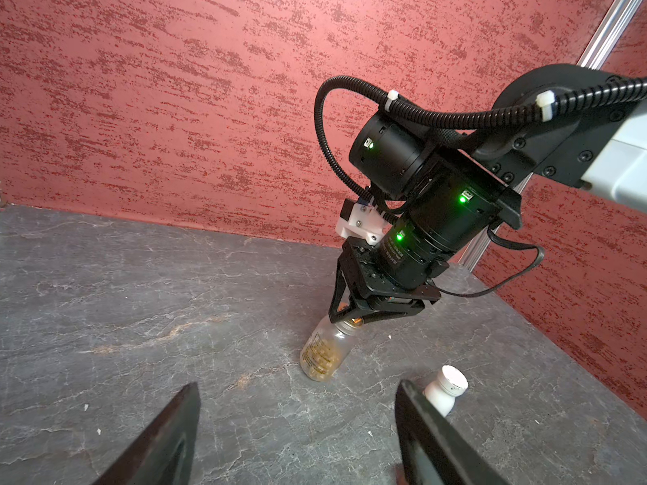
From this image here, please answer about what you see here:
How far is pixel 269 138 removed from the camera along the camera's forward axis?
55.7 centimetres

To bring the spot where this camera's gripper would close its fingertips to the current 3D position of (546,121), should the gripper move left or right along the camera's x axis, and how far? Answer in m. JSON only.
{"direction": "right", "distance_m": 0.142}

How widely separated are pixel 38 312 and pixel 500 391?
67.6 centimetres

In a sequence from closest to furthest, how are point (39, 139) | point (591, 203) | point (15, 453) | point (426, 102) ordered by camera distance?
point (15, 453) < point (39, 139) < point (426, 102) < point (591, 203)

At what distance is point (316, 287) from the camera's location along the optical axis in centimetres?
54.5

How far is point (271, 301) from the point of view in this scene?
0.467m

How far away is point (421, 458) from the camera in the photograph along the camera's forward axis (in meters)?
0.083

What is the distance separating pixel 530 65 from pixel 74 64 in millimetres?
927

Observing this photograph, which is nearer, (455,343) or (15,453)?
(15,453)

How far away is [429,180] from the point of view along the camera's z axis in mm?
237

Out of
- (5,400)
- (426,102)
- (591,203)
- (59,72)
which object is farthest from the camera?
(591,203)

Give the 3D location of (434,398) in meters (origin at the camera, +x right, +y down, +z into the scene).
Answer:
(0.138, 0.185, 0.363)

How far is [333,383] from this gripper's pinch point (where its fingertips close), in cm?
31.0

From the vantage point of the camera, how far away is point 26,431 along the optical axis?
0.215 m

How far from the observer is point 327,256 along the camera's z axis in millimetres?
666

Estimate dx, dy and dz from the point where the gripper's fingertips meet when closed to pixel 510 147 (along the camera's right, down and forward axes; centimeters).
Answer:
(12.9, -10.7, 9.4)

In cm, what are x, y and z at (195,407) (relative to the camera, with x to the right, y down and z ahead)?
(-4.2, 5.1, 8.6)

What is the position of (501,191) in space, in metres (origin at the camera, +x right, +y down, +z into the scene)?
(0.132, -0.036, 0.220)

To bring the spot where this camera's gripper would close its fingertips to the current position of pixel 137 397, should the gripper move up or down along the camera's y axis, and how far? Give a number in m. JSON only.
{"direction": "down", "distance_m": 0.103}

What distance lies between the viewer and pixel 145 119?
1.543 feet

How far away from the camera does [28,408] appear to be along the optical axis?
228 mm

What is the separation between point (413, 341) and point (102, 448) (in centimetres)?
45.5

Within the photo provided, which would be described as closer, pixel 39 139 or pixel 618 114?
pixel 618 114

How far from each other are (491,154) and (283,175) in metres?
0.468

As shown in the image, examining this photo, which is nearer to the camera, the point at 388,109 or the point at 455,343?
the point at 388,109

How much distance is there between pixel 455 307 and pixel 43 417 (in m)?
0.711

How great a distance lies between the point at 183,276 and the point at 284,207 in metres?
0.284
